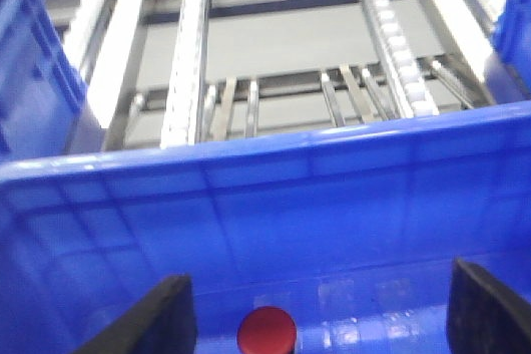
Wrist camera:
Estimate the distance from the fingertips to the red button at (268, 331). The gap between the jaw tips and the red button at (268, 331) is about 8.8 in.
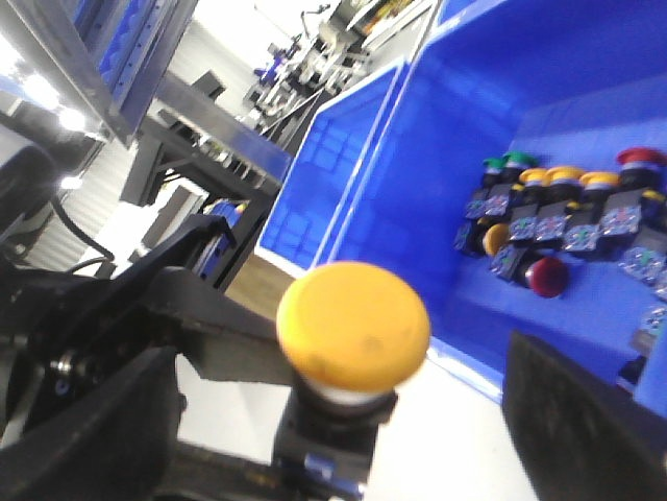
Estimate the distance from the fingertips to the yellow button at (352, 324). The gap between the jaw tips and the yellow button at (352, 324) is about 0.5 in.
